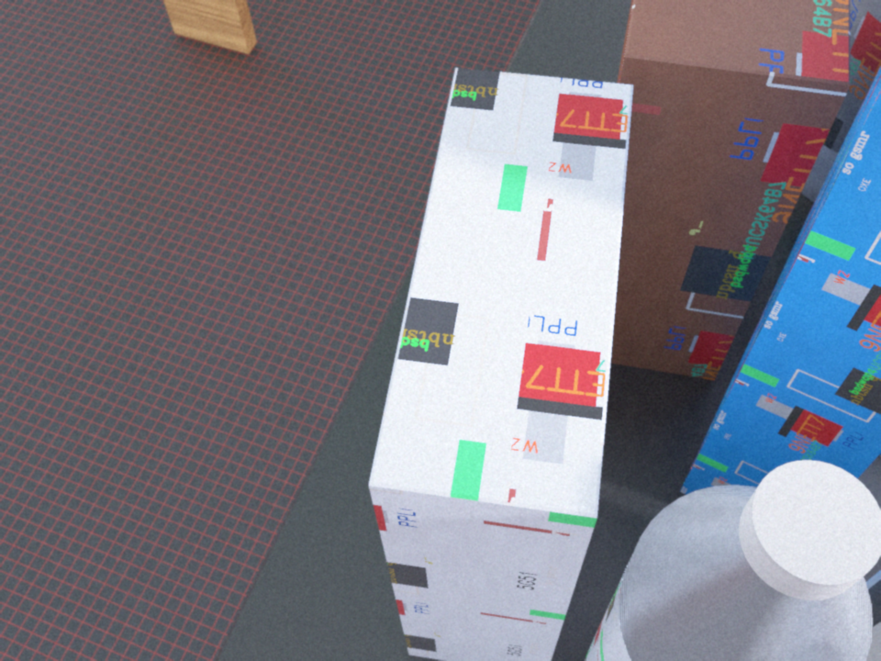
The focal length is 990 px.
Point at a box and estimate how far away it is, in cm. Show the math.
Location: (504, 367)
Edge pixels: (395, 359), (608, 378)
Size in pixels = √((608 - 395)² + (378 - 359)²) = 214 px
True size ≈ 5.9 cm
Distance from the camera = focal length × true size / size in pixels = 990 × 5.9 / 214 = 27.3 cm
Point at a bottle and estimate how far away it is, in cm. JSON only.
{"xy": [751, 574], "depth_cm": 24.4}
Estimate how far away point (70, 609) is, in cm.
125.0
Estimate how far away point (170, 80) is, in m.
1.711
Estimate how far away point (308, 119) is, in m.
1.657
